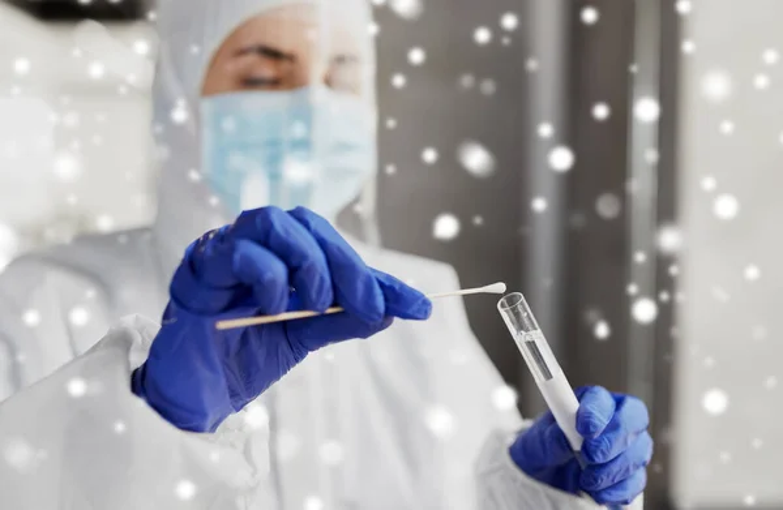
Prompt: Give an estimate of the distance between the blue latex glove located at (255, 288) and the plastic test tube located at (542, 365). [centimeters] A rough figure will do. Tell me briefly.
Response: 18 cm or so.

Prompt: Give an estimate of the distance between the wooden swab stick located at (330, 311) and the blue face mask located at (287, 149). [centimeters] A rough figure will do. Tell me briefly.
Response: 25 cm or so.

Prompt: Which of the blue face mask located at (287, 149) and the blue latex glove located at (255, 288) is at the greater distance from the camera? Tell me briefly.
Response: Farther: the blue face mask

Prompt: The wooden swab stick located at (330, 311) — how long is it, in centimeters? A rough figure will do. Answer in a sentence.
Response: I'd put the wooden swab stick located at (330, 311) at 15 cm.

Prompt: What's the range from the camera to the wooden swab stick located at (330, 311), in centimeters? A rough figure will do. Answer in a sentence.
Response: It's 60 cm away.

